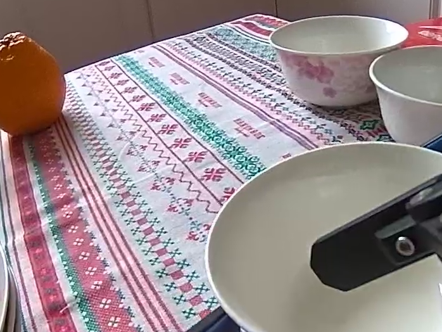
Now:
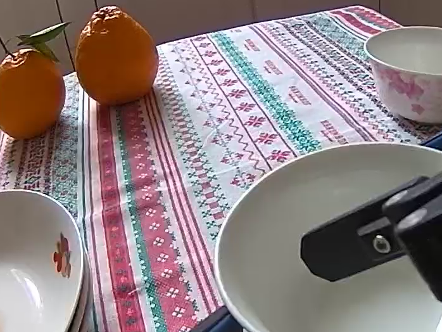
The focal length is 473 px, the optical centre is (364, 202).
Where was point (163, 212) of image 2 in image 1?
[85, 227]
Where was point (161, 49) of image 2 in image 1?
[67, 77]
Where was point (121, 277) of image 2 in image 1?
[50, 296]
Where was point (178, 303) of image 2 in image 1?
[112, 312]
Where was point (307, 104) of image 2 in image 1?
[218, 107]
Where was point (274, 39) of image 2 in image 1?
[178, 54]
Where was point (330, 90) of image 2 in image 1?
[240, 91]
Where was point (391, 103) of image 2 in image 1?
[301, 92]
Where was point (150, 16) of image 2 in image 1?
[52, 57]
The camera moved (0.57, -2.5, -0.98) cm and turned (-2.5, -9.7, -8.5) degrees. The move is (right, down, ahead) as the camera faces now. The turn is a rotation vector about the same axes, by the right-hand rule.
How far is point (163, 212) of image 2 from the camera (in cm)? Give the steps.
In image 1: (85, 227)
Lens distortion: too large to triangulate
Depth by eye: about 28.9 cm
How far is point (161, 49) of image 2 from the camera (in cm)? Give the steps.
In image 1: (67, 77)
Lens distortion: too large to triangulate
Depth by eye: about 49.7 cm
